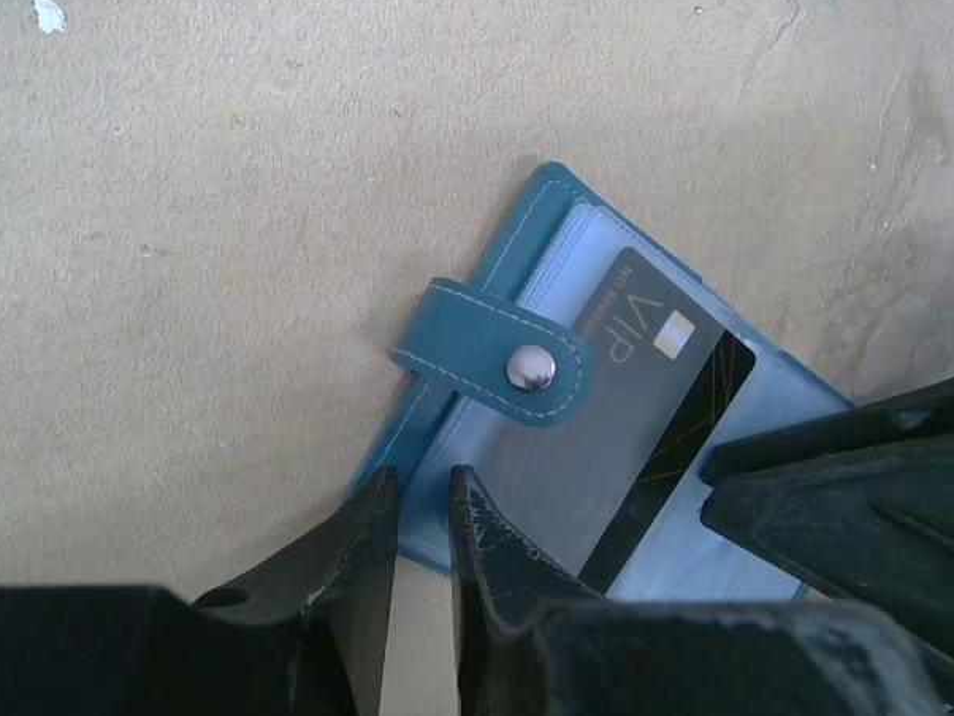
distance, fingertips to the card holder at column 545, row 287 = 0.055 meters
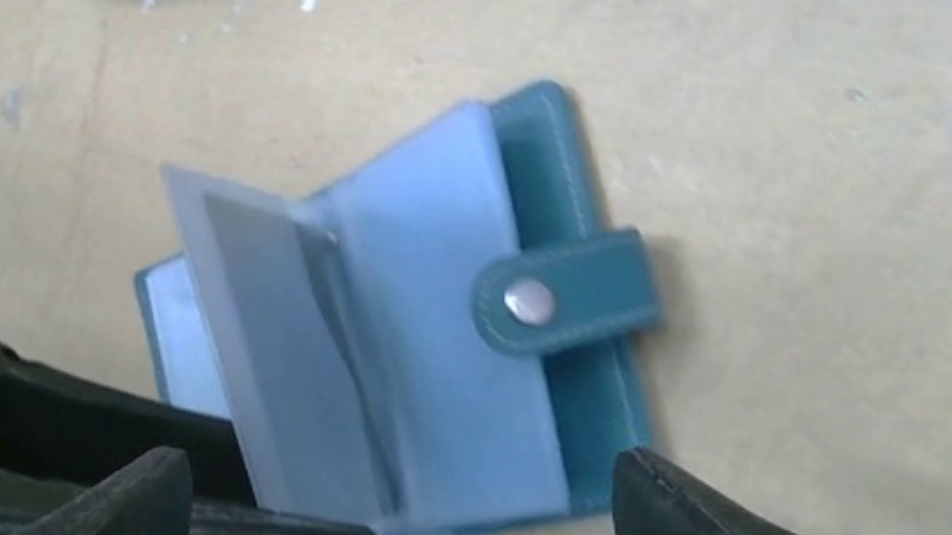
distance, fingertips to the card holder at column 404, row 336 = 0.087 meters
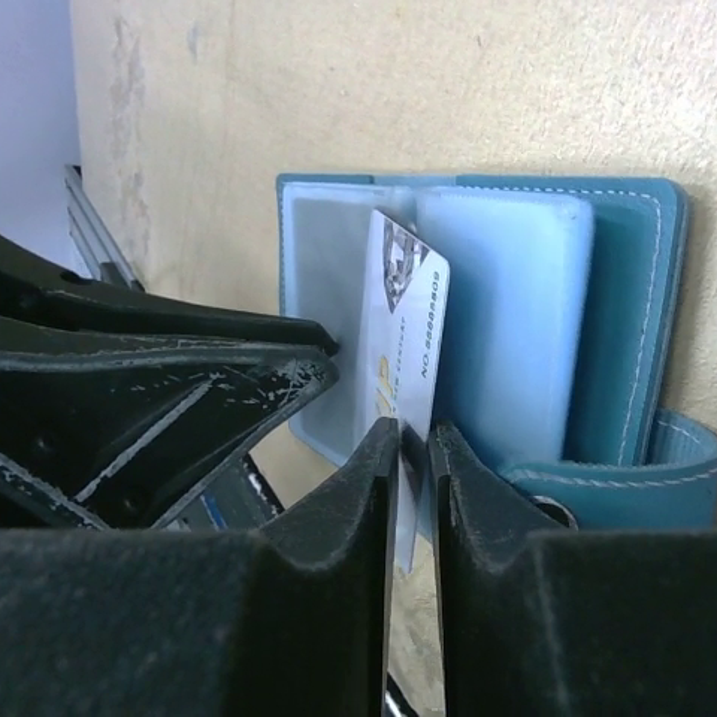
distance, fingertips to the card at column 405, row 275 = 0.039 meters
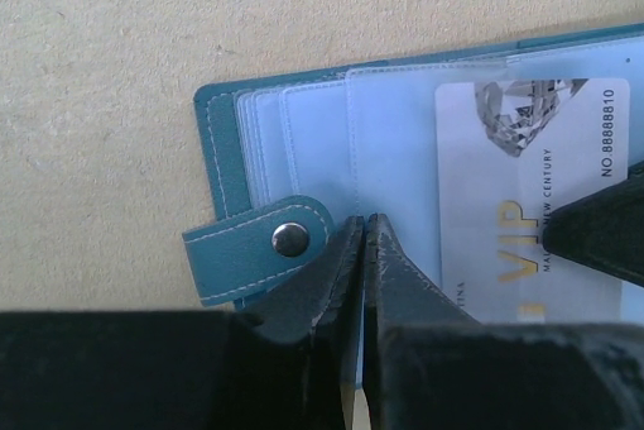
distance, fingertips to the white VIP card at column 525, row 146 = 0.054 meters
